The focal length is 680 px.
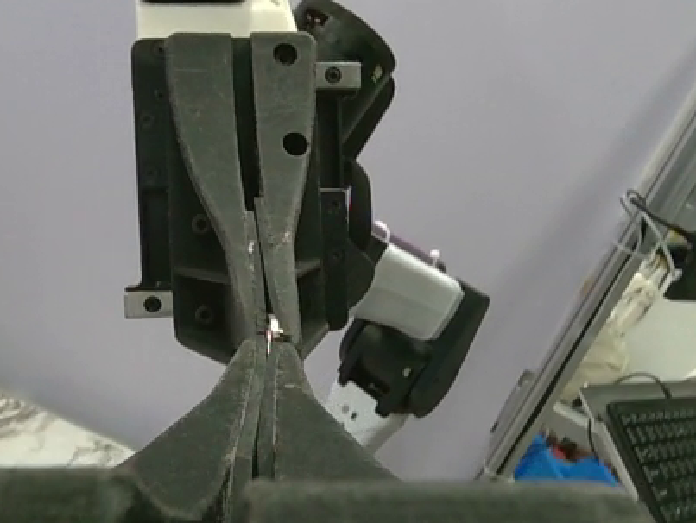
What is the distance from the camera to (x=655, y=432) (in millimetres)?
724

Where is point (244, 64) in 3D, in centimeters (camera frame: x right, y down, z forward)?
(-3.4, -6.4, 21.9)

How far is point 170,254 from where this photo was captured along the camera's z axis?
0.219 m

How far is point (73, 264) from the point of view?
2.908ft

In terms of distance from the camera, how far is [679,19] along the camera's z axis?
0.758 meters

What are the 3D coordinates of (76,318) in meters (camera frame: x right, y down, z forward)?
(-0.376, 0.079, 0.909)

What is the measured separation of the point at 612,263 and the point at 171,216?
0.699 meters

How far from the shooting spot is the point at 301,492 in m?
0.033

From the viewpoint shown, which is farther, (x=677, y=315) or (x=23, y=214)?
(x=677, y=315)

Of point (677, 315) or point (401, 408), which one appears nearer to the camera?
point (401, 408)

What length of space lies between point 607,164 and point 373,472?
794 millimetres

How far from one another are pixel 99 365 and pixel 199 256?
2.575 feet

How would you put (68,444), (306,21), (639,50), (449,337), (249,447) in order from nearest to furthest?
(249,447) < (306,21) < (449,337) < (639,50) < (68,444)

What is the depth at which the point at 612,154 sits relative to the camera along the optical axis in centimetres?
80.2

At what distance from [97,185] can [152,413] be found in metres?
0.330

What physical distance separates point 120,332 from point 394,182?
42.5cm

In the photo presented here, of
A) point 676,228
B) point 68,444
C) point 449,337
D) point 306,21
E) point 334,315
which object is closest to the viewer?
point 334,315

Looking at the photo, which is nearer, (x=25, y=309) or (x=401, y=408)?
(x=401, y=408)

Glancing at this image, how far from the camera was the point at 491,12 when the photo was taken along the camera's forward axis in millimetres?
766

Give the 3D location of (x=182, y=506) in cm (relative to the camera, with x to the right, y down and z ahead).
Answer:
(-1.6, 2.4, 6.4)

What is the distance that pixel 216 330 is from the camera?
0.707 feet

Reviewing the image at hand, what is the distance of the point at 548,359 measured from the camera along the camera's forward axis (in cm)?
85.3

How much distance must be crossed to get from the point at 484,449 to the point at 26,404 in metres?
0.624
